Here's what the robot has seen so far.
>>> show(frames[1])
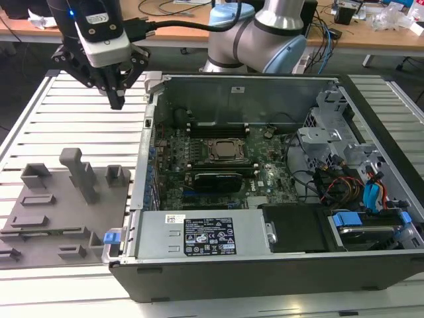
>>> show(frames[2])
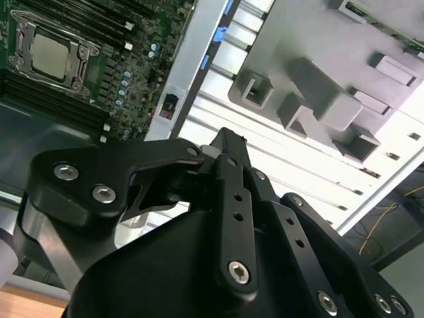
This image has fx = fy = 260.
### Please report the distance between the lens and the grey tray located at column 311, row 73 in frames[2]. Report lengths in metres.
0.285 m

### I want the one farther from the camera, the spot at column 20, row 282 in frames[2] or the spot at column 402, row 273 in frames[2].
the spot at column 402, row 273 in frames[2]

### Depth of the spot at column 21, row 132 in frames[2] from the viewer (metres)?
0.329 m

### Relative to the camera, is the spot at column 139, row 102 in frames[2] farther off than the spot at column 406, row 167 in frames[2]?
no

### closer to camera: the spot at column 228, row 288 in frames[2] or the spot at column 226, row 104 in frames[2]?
the spot at column 228, row 288 in frames[2]

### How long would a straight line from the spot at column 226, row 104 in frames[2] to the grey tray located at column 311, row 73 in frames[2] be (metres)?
0.122 m

